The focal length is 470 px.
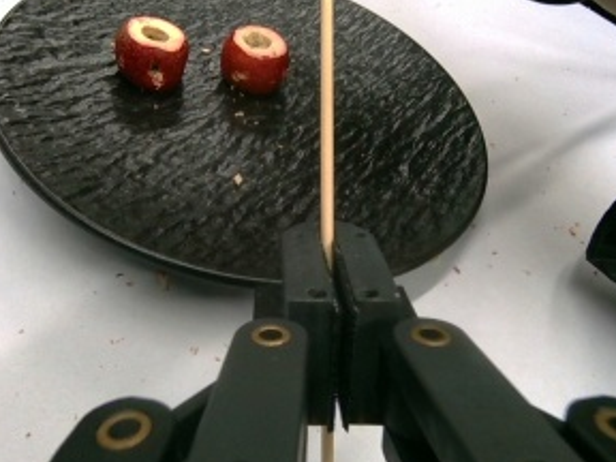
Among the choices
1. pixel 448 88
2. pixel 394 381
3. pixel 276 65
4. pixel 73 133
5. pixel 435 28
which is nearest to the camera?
pixel 394 381

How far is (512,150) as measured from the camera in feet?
0.854

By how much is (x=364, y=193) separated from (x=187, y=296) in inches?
3.17

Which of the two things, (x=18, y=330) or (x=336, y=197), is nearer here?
(x=18, y=330)

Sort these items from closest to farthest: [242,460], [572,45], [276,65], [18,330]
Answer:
[242,460] → [18,330] → [276,65] → [572,45]

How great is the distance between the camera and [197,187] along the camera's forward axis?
0.540 ft

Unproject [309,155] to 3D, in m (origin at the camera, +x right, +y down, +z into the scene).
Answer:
(0.000, -0.032, 0.197)

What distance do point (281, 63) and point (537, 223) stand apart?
0.141 m

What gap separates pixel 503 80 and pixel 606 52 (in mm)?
140

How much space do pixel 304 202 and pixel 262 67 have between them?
0.067 metres

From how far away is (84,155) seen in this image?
153 millimetres

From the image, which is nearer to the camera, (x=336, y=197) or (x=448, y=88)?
(x=336, y=197)

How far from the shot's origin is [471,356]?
6.7 cm

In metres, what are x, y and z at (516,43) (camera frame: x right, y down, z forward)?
(0.152, -0.137, 0.351)

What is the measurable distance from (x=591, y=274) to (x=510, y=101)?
12.7cm

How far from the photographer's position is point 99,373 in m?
0.128

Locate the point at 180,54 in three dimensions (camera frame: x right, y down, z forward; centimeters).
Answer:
(-5.3, -7.2, 18.8)

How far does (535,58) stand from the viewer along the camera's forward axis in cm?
34.4

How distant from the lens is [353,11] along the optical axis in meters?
0.264

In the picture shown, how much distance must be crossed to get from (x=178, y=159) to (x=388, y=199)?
8.2 centimetres

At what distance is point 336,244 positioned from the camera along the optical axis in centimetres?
9.7

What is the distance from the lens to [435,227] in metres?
0.174

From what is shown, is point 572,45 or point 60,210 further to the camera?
point 572,45
